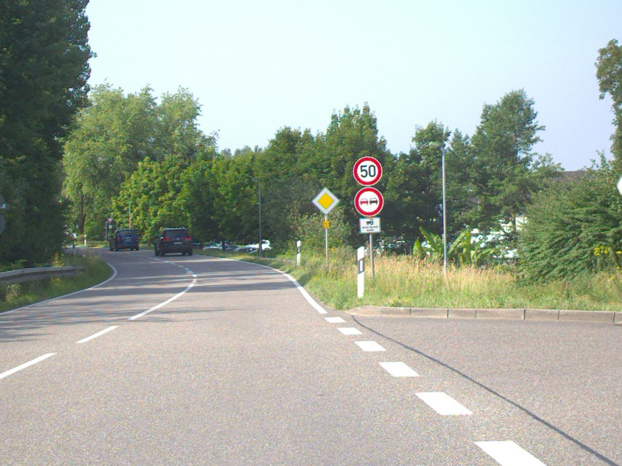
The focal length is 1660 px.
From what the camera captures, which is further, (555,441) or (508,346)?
(508,346)

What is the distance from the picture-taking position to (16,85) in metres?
67.7

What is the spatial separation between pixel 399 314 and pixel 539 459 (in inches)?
582

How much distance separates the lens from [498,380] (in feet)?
47.7

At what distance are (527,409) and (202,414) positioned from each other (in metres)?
2.42

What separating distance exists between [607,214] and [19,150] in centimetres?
3315

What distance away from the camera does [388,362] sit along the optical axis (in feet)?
54.2

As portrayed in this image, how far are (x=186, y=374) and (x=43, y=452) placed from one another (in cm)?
531

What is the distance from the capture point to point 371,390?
45.6 ft

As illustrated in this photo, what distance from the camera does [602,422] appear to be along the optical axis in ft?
37.2

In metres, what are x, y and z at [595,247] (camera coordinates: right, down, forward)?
(6.40, 0.32, 37.51)

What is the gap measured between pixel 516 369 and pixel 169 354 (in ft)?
15.2

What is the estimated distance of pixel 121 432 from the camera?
11391 millimetres

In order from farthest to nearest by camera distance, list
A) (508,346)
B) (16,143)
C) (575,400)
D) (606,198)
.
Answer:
(16,143), (606,198), (508,346), (575,400)

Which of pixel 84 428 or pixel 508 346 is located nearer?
pixel 84 428

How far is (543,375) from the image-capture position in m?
14.6

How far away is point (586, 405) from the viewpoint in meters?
12.3

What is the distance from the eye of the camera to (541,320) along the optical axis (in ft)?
73.5

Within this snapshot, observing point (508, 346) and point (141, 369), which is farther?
point (508, 346)

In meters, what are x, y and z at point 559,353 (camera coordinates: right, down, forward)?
(2.55, 1.23, 17.13)

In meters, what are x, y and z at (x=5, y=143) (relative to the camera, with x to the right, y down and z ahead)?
(-12.03, -3.49, 65.02)

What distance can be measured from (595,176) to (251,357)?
71.6 feet

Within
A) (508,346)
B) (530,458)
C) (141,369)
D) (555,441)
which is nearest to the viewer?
(530,458)
